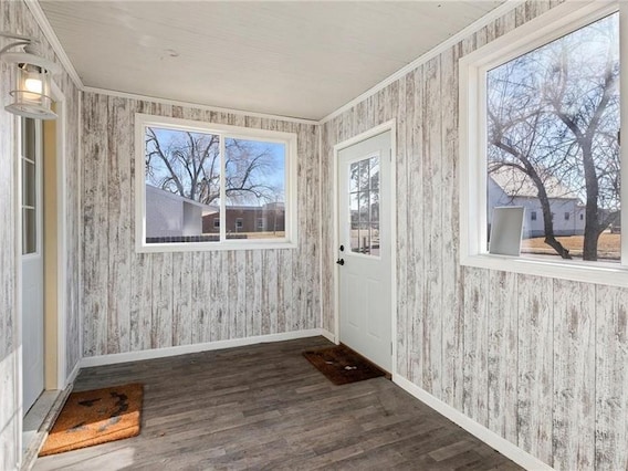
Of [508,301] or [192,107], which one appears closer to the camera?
[508,301]

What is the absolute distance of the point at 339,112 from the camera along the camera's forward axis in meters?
3.90

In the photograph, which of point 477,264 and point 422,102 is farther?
point 422,102

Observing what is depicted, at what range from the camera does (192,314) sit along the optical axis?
12.4 ft

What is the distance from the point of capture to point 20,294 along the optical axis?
1920 millimetres

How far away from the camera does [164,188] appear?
372 cm

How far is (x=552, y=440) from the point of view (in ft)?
5.94

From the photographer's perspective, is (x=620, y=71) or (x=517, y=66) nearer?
(x=620, y=71)

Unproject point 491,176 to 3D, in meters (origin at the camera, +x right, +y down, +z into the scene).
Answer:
(1.17, -0.39, 2.28)

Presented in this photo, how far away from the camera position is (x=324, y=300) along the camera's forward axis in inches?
170

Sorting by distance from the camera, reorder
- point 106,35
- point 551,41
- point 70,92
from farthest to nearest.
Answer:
point 70,92 → point 106,35 → point 551,41

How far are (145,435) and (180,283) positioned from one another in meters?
1.68

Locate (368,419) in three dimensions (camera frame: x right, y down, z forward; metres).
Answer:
(0.38, 1.27, 2.42)

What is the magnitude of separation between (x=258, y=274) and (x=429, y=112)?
251cm

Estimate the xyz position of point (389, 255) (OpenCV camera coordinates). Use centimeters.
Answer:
(69, 19, 319)

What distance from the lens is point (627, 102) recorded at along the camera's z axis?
156 centimetres

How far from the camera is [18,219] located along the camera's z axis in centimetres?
190

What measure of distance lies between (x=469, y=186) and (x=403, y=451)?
5.54ft

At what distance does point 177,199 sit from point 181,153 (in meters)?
0.51

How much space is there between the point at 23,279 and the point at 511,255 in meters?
3.13

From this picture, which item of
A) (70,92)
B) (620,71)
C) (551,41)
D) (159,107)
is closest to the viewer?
(620,71)

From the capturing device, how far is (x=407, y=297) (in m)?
2.87

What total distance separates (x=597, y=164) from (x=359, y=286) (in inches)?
91.8
